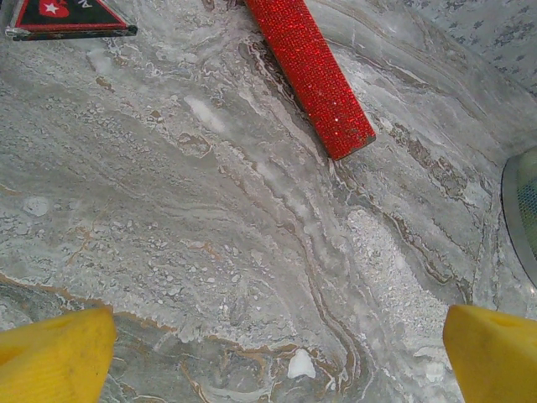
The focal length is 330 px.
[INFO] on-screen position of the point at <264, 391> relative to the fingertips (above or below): Below.
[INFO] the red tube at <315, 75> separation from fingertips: 20.2 cm.
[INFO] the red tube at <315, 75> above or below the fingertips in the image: Above.
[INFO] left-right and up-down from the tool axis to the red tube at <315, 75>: 2.9 cm to the right, 5.1 cm up.
